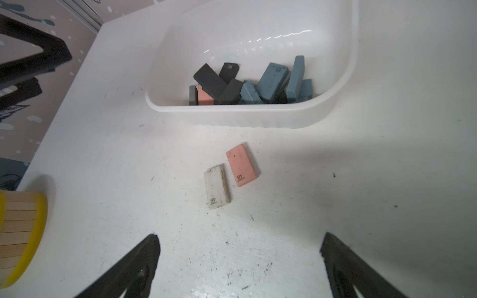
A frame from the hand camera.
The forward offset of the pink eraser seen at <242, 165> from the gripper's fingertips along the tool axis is 10.8 cm.
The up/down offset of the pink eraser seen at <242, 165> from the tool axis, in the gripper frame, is 2.0 cm down.
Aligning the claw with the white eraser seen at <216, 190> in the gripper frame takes 2.9 cm left and 4.7 cm down.
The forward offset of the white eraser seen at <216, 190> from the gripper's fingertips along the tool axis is 9.7 cm.
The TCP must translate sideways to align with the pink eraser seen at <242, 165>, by 0.3 cm right.
